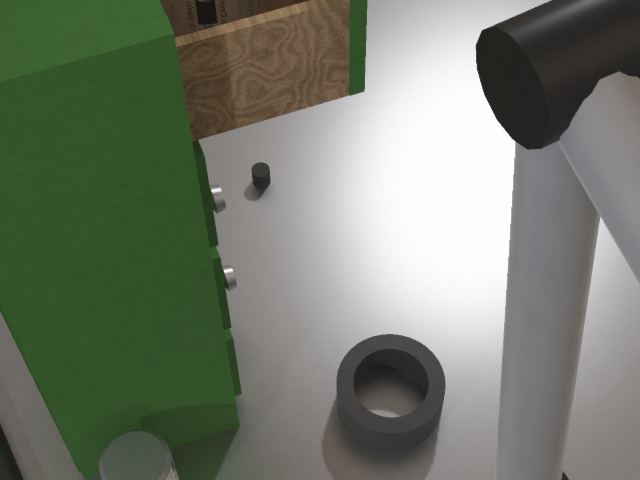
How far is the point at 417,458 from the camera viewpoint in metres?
1.224

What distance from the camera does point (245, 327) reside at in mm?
1306

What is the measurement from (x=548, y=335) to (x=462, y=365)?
457 mm

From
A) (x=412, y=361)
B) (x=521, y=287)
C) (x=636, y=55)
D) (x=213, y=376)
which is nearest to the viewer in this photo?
(x=636, y=55)

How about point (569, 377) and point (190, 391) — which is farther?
point (190, 391)

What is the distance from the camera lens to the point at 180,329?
103.9cm

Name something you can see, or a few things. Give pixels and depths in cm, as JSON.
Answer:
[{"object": "cylinder", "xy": [261, 175], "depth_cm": 138.3}]

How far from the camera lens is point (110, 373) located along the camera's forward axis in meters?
1.058

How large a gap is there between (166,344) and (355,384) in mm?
272

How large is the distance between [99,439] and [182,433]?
9.1cm

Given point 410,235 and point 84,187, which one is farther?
point 410,235

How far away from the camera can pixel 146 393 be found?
1113 millimetres

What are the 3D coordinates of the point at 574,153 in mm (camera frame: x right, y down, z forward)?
(138, -47, 653)

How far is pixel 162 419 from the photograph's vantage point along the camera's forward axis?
1169 millimetres

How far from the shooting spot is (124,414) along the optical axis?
1132mm

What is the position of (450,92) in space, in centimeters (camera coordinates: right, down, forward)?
(15.9, -18.0, 147.5)

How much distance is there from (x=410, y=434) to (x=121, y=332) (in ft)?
1.110

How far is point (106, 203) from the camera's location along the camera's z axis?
855mm
